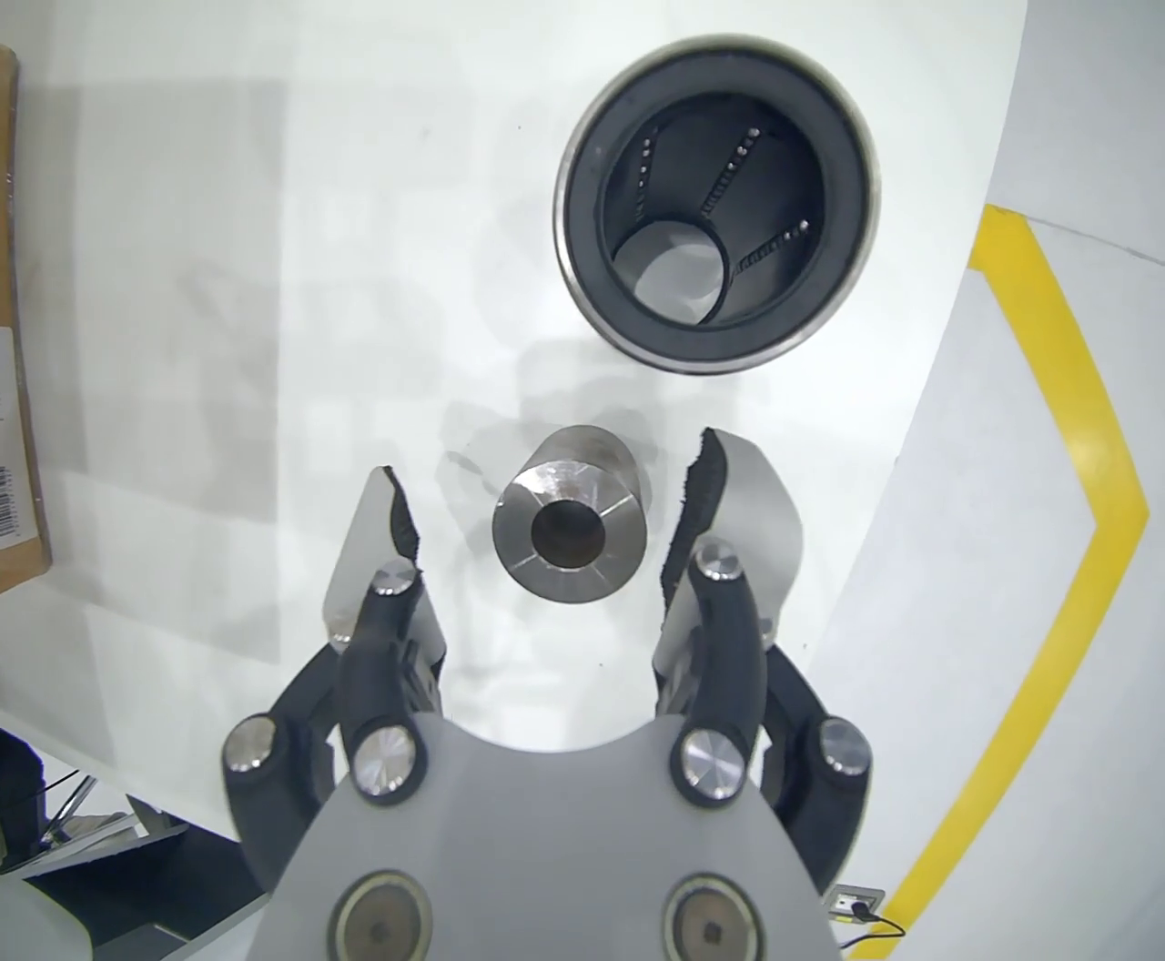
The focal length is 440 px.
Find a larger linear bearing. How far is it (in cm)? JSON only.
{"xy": [721, 209], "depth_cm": 10.1}
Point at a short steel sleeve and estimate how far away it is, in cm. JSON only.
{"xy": [567, 539], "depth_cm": 10.6}
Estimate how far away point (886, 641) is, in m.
0.748
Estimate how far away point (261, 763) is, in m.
0.065
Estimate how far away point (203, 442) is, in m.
0.170
